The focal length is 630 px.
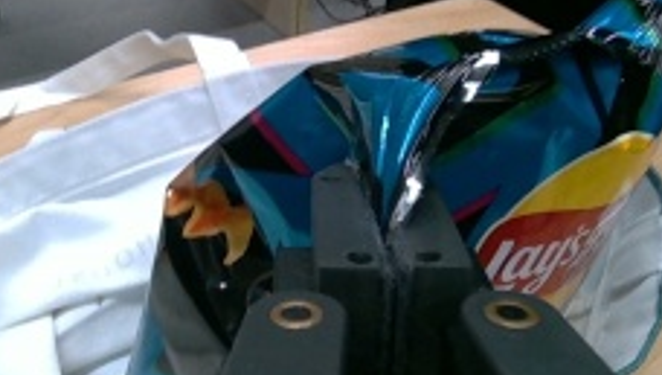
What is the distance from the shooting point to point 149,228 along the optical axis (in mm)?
297

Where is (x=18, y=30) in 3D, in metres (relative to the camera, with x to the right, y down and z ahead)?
(-0.841, -0.422, 1.647)

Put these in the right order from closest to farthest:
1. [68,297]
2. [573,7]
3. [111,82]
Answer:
[68,297]
[111,82]
[573,7]

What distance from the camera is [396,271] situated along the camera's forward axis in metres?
0.085

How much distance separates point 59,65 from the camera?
5.023ft

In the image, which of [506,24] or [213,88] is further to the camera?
[506,24]

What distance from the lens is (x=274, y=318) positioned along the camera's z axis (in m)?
0.072

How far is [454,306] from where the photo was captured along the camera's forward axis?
0.272 feet

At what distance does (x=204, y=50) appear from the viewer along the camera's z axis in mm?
312

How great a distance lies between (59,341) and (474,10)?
473 mm

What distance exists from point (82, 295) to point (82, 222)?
0.113 ft

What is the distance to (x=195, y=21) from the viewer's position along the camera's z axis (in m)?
1.753

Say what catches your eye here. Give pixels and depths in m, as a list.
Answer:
- chip bag (500, 164): 0.131 m

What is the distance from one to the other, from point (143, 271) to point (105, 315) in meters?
0.025

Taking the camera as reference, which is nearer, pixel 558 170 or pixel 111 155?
pixel 558 170

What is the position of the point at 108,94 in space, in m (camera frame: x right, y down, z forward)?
(-0.157, -0.066, 0.436)

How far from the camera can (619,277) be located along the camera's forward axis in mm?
210

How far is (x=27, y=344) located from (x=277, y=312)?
0.749 feet
